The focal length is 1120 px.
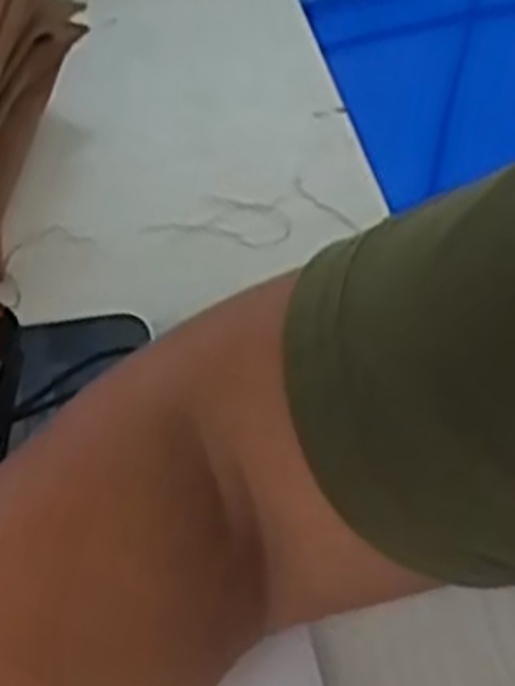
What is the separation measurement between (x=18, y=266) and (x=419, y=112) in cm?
39.6

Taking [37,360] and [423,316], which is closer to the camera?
[423,316]

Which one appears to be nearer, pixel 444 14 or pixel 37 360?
pixel 37 360

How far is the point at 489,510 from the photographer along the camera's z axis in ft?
0.807

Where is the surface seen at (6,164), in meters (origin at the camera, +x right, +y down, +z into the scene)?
(-0.110, -0.077, 0.487)

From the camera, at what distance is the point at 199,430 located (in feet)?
0.880

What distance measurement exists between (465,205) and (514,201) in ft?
0.040

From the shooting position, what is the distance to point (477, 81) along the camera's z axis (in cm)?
78.0

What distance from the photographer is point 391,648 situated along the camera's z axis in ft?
1.146

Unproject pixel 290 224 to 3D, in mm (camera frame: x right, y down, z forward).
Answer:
(13, -50, 489)

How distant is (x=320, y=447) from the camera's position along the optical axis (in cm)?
25.6

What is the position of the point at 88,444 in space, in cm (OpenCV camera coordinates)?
(-4.2, 2.5, 27.2)

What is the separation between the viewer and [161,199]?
0.496 metres

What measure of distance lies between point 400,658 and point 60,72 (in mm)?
322

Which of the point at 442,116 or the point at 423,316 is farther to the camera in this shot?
the point at 442,116

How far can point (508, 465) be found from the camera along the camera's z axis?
23.7cm

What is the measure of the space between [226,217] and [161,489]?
0.238 metres

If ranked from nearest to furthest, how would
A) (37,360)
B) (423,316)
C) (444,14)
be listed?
(423,316)
(37,360)
(444,14)

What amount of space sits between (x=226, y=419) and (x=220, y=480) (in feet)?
0.052

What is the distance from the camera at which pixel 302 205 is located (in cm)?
49.4

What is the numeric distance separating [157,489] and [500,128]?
2.041 feet

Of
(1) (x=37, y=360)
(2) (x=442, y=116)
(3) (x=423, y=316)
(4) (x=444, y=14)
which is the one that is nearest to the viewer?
(3) (x=423, y=316)

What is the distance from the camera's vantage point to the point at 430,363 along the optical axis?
9.49 inches
